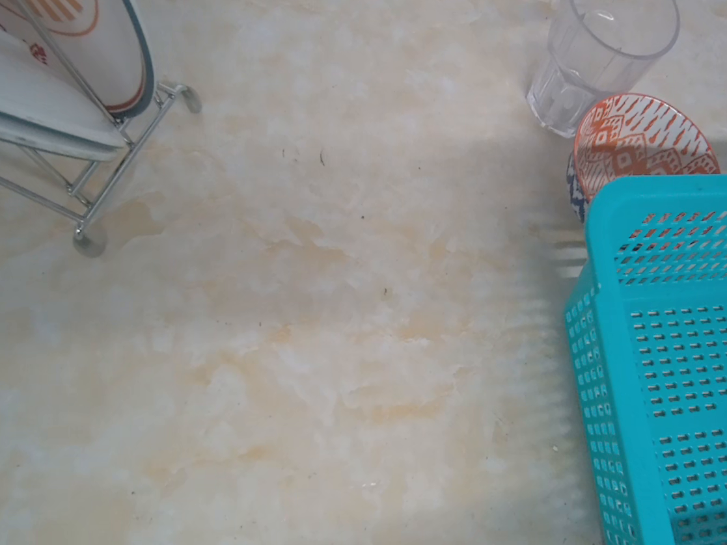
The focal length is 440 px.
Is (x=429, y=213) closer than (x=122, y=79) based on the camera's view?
No

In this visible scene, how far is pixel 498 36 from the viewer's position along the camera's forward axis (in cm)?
38.9

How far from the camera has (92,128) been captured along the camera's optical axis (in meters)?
0.211

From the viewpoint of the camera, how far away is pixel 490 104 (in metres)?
0.365

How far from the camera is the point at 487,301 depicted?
309 mm

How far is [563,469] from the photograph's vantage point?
27.5 cm

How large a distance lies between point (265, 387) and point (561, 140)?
0.295m

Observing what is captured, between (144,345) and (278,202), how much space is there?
4.81 inches

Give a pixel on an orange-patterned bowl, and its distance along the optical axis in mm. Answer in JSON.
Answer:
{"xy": [641, 135], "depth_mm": 317}

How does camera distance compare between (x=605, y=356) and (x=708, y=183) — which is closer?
(x=605, y=356)

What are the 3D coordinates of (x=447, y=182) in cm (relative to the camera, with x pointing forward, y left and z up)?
(33.8, -6.7, 6.4)

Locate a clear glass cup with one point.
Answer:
(607, 35)

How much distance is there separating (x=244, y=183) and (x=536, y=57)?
270mm

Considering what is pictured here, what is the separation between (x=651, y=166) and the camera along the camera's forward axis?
0.321 metres

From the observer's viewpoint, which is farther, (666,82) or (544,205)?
(666,82)

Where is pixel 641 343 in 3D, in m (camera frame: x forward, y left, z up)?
(0.306, -0.211, -0.050)

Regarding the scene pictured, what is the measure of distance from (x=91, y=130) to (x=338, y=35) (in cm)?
22.5

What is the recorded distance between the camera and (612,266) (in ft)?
0.697

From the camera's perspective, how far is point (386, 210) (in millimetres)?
327
